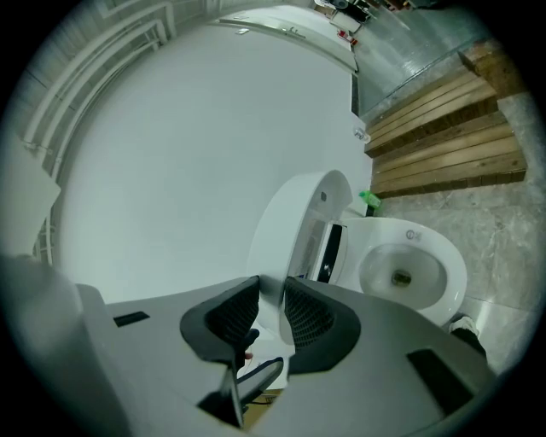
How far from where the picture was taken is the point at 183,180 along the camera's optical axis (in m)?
0.569

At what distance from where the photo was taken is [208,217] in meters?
0.593

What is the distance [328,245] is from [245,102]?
3.113 ft

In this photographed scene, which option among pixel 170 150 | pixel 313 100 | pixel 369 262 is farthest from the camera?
pixel 313 100

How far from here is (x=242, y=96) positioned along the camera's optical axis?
655 mm

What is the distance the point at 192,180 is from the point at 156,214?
25.9cm

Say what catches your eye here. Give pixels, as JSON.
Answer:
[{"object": "bowl", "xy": [409, 274]}, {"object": "lid", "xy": [286, 231]}]

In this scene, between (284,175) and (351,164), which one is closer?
(284,175)

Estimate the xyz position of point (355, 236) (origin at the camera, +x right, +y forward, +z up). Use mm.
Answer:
(300, 428, -79)

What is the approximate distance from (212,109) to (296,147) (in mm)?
568

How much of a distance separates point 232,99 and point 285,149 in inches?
19.51

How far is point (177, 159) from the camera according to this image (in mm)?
562

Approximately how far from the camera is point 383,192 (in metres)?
0.728

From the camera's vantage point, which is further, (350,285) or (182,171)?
(182,171)

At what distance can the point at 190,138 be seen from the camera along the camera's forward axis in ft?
1.904

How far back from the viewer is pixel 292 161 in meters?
0.705

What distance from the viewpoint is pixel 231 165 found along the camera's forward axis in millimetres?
630

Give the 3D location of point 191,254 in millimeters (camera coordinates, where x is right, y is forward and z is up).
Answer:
(-410, 564, -195)
